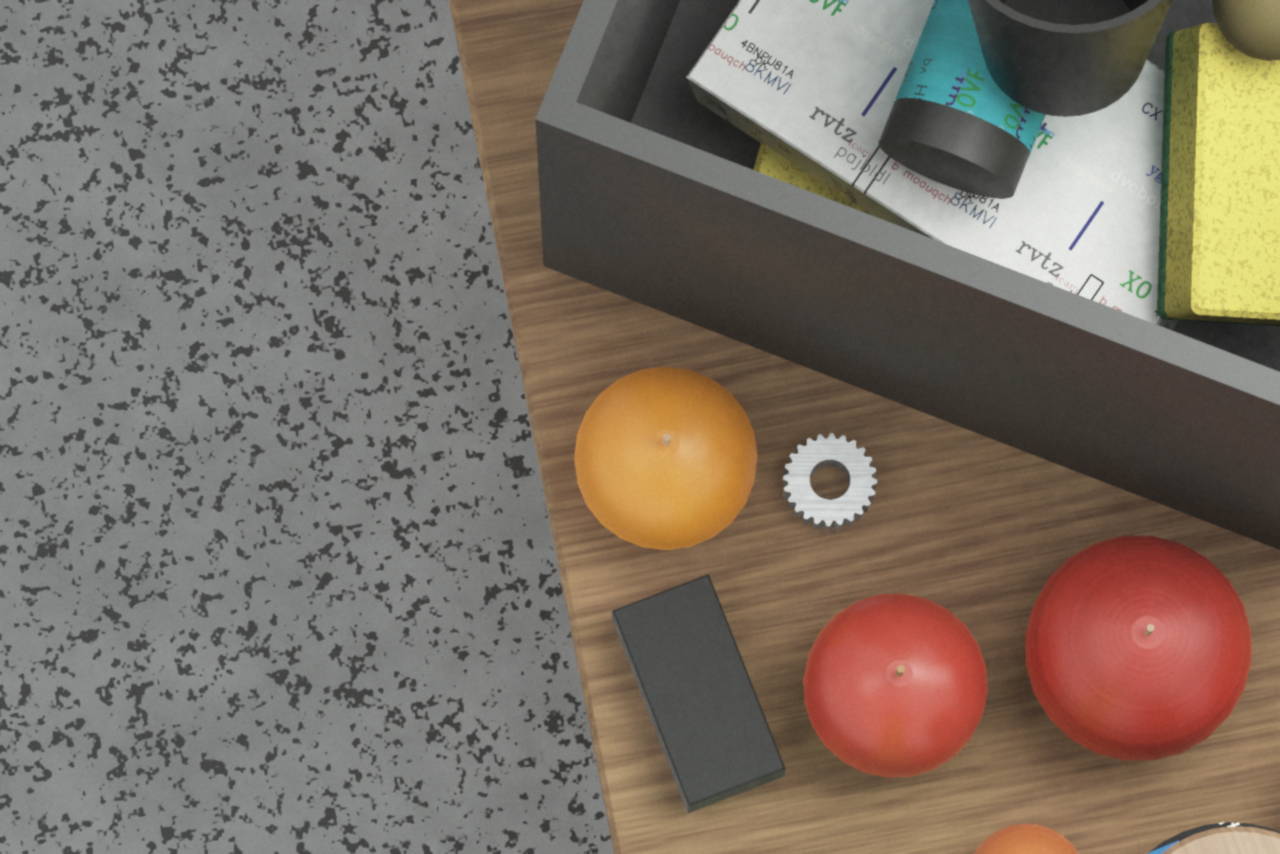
What's the length of the vector from the gear at (840, 460) to the box at (698, 693)? Tell me briefly.
I'd say 0.3 ft.
The gear at (840, 460) is how far from the camera? Tell me briefly.
Depth: 6.6 ft.
checking depth order, the box at (698, 693) or the spot at pixel (525, 567) nearer the camera? Tell me briefly.
The box at (698, 693) is in front.
